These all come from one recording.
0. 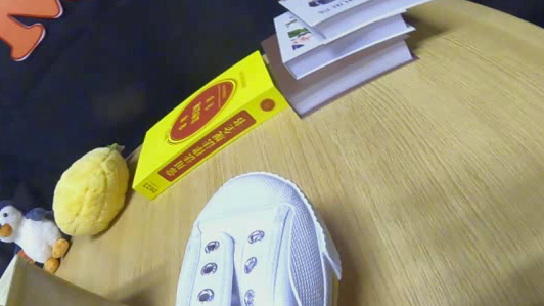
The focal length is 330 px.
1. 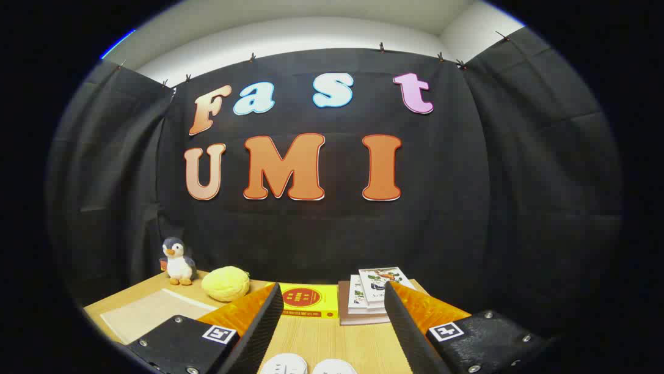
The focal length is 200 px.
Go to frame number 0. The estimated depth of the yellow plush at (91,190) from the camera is 50.3cm.
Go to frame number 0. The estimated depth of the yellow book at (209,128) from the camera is 43.8cm.
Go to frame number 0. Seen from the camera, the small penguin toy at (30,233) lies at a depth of 60.4cm.
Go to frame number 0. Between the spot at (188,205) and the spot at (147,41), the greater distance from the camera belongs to the spot at (147,41).
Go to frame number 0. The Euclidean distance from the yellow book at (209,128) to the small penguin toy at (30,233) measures 54.2cm.
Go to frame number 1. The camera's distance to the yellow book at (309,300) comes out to 50.7cm.
